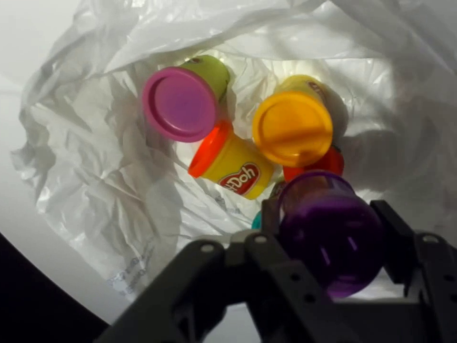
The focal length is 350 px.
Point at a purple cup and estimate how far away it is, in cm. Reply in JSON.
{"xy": [330, 226], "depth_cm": 13.9}
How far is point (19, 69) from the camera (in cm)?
30.7
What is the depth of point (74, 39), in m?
0.193
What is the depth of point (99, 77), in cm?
21.5
